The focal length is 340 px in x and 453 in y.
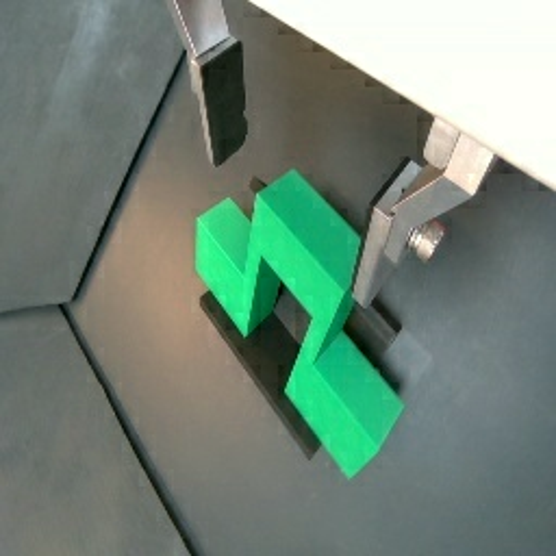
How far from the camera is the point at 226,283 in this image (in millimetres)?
241

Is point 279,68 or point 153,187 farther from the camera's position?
point 153,187

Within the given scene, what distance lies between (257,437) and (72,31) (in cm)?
30.9

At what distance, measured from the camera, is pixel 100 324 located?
36.2 cm

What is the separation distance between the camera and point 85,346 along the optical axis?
371 mm

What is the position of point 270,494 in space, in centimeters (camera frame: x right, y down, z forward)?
(-0.1, 13.2, 27.4)

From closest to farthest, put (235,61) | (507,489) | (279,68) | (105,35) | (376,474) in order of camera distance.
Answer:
(235,61), (507,489), (376,474), (279,68), (105,35)

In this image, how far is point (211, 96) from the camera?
14.3 centimetres

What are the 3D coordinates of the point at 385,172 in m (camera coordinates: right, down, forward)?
(0.081, -0.056, 0.241)

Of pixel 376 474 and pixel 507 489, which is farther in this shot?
pixel 376 474

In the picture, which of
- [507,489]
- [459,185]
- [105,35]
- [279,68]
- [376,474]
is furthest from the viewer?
[105,35]

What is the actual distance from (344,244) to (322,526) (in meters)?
0.17

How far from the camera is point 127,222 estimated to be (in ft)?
1.14

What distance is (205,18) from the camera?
0.436 ft

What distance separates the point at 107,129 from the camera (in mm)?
325

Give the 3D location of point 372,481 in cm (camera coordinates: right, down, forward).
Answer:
(7.2, 10.9, 24.1)

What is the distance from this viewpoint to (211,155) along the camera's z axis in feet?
0.52

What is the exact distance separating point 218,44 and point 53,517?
0.33 metres

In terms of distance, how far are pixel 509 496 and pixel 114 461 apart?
320mm

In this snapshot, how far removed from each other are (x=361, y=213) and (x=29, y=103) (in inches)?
12.00

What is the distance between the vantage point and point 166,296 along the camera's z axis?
1.064ft

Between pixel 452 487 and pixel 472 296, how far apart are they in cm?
9.5
